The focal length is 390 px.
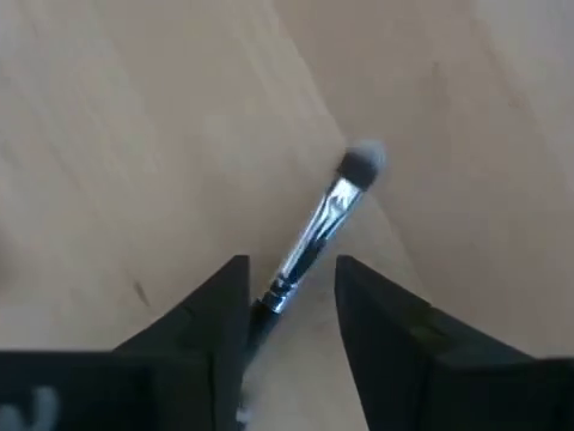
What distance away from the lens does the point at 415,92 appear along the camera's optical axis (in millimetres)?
110

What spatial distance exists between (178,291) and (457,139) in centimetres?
8.8

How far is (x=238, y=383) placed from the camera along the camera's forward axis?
0.084 meters

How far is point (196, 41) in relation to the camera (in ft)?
0.355

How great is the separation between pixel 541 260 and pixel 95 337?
12.6 centimetres

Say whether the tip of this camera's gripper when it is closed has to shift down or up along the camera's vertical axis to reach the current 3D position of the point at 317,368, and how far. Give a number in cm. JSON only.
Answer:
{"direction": "down", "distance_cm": 2.4}

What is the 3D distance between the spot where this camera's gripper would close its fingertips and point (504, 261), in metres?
0.058

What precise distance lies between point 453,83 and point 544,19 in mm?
30

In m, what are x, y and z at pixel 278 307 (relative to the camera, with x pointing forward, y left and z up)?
(0.108, 0.003, -0.025)

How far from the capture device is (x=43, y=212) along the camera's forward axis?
0.350ft

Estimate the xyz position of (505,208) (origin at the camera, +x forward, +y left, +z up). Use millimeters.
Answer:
(111, -59, 2)

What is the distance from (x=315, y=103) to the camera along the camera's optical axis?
0.109 meters

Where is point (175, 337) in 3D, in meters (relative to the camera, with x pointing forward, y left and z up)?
(0.061, 0.018, -0.019)

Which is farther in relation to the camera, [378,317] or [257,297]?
[257,297]

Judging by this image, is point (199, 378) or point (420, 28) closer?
point (199, 378)

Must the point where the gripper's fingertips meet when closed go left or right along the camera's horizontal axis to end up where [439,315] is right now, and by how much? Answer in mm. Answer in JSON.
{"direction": "right", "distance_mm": 26}

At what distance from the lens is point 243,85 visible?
10.8 cm

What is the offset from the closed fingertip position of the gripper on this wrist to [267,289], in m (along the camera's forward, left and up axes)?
(-0.001, 0.008, -0.002)

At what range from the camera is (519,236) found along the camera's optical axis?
0.364 feet

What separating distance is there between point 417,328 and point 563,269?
69 mm

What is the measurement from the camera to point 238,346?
0.262 feet

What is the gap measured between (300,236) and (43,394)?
0.264 ft

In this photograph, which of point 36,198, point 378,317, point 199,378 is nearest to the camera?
point 199,378

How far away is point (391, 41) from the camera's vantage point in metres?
0.110

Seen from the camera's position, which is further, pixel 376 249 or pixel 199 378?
pixel 376 249

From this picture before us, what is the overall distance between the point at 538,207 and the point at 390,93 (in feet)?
0.168

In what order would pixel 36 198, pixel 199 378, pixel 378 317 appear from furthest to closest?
pixel 36 198 → pixel 378 317 → pixel 199 378
